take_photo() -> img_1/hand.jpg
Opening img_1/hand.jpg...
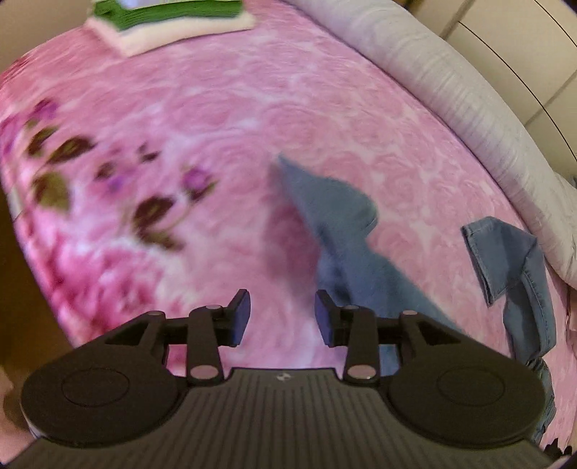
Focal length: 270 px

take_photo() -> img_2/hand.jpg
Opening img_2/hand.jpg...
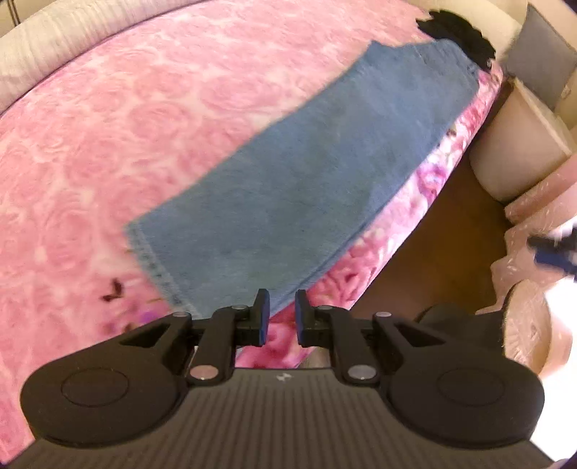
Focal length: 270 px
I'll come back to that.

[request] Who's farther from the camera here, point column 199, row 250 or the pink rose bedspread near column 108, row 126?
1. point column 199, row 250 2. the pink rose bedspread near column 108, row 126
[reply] 2. the pink rose bedspread near column 108, row 126
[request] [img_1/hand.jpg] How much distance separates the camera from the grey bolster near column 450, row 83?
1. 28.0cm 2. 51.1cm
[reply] 2. 51.1cm
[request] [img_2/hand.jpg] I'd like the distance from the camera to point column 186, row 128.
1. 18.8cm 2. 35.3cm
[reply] 2. 35.3cm
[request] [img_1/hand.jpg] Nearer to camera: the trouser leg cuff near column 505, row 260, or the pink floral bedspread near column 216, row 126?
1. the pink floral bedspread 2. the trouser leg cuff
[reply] 1. the pink floral bedspread
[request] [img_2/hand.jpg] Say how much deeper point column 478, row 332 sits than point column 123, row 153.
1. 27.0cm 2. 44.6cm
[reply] 1. 27.0cm
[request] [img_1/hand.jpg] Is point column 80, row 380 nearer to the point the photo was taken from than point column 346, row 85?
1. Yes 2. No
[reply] 1. Yes
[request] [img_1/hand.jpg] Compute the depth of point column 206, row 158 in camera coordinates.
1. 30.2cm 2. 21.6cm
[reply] 1. 30.2cm
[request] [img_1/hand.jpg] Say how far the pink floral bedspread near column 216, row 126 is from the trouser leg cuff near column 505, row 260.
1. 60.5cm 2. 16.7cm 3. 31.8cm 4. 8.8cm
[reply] 1. 60.5cm
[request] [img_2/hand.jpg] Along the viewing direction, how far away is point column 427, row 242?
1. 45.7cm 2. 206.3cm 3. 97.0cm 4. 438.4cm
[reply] 3. 97.0cm
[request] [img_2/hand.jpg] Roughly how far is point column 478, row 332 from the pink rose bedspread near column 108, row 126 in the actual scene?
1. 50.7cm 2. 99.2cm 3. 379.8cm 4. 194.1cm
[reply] 2. 99.2cm
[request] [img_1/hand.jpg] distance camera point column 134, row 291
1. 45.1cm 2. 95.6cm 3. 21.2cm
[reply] 3. 21.2cm
